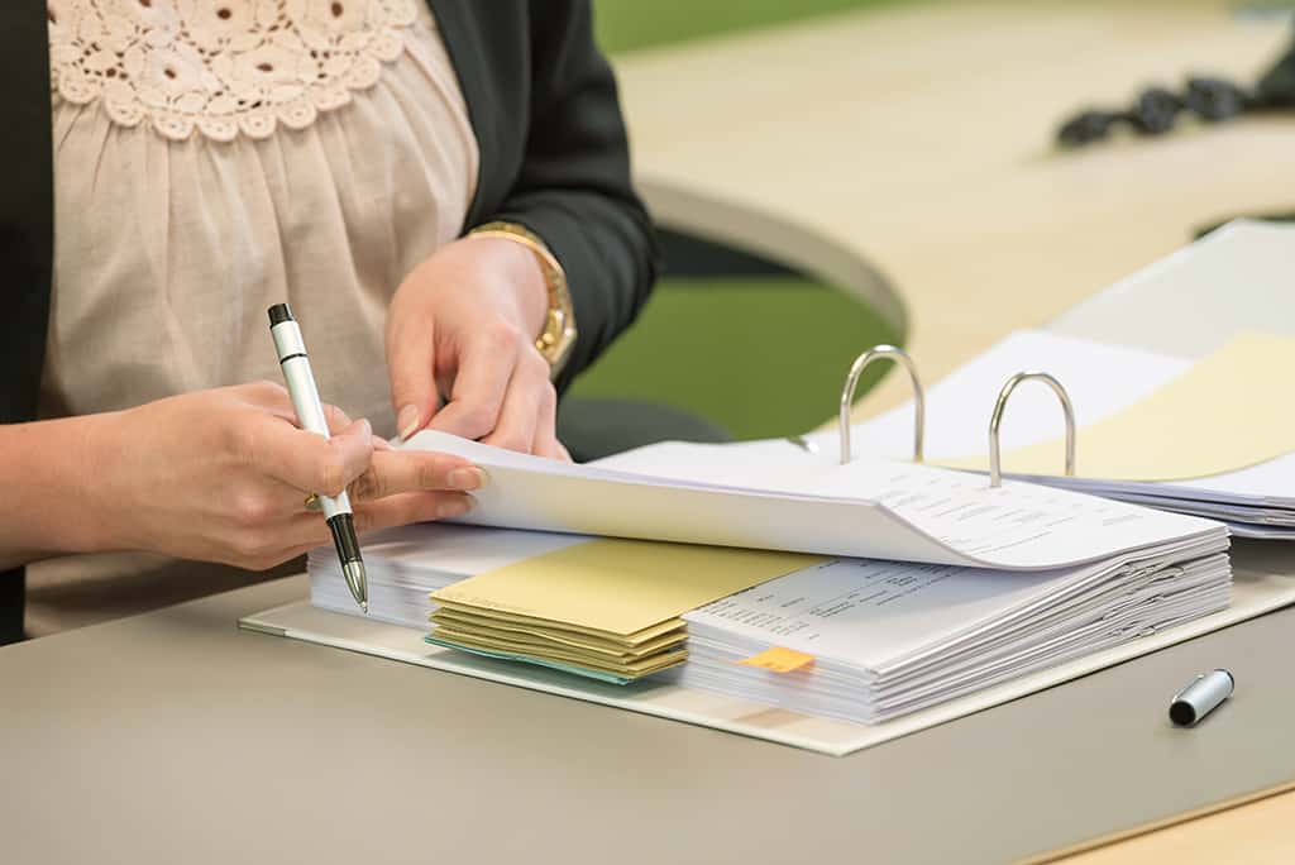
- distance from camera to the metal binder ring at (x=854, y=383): 4.0 ft
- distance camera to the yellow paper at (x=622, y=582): 3.6 ft
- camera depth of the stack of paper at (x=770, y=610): 3.5 ft
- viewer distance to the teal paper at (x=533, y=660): 3.6 ft
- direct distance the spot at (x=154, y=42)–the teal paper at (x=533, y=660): 1.5 ft
